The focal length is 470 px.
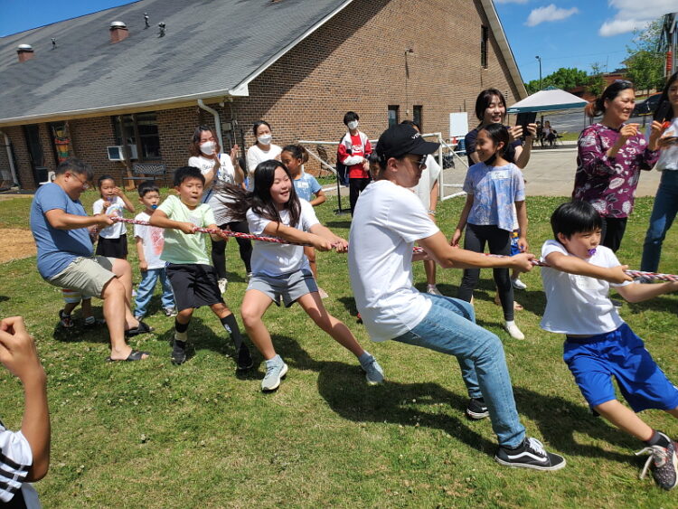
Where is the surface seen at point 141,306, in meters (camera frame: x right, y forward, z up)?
(-2.29, 5.50, -0.61)

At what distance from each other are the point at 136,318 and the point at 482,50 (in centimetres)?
2973

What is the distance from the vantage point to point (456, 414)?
3.41 metres

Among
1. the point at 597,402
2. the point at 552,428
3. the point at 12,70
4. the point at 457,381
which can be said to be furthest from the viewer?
the point at 12,70

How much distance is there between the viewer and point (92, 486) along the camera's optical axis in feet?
9.62

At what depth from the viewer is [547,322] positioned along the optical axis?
3006 mm

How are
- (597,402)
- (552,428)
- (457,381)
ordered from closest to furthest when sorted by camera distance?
1. (597,402)
2. (552,428)
3. (457,381)

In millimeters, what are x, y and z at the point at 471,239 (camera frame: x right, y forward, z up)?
(1242, 4438, 144)

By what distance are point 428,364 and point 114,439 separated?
253 centimetres

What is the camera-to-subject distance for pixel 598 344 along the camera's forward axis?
2859 mm

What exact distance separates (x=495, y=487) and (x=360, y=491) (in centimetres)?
77

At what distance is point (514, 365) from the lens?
158 inches

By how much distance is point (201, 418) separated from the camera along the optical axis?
11.7ft

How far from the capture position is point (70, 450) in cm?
328

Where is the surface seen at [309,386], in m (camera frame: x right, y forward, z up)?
(-0.24, 3.93, -1.10)

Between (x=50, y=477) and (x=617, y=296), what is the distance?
18.4 ft

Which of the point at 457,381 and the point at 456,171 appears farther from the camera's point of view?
the point at 456,171

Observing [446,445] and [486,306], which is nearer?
[446,445]

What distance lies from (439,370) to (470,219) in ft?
4.77

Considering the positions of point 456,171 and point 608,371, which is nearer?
point 608,371

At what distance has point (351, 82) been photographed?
63.2 ft

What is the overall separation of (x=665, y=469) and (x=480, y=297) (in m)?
3.13

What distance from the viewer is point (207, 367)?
4348 mm
